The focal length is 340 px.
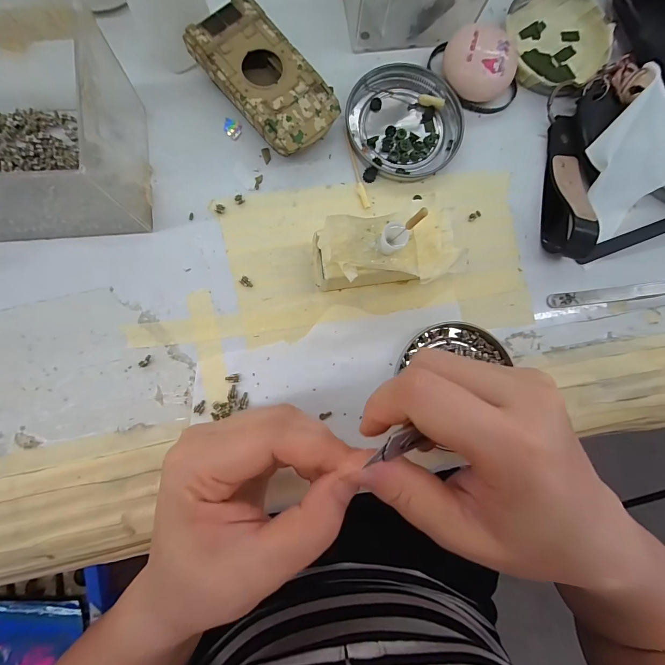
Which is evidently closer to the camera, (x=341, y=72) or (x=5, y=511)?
(x=5, y=511)

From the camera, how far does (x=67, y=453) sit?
0.654 feet

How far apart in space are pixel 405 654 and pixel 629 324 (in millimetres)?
262

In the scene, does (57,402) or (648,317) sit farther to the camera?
(648,317)

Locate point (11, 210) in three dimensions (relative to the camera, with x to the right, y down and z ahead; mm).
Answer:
(-190, -72, 198)

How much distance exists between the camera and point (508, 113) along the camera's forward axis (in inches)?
9.55

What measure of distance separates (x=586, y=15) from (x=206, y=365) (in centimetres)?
37.1

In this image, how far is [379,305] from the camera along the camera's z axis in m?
0.222

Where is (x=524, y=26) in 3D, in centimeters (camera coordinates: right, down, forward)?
(14.2, -22.6, 24.9)

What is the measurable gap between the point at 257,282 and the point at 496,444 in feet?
0.534

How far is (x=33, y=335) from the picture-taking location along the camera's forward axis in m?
0.206

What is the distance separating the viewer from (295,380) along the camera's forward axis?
0.705 feet

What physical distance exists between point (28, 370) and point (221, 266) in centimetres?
13.0

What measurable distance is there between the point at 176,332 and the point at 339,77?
208 mm

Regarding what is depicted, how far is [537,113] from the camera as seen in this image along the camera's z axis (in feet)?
0.794

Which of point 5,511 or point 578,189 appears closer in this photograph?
point 5,511

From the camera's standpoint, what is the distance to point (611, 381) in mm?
227

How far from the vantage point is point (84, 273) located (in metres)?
0.212

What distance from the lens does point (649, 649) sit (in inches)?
8.31

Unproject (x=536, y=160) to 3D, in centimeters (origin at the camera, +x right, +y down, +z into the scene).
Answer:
(14.7, -12.4, 24.2)

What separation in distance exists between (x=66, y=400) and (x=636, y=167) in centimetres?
40.7
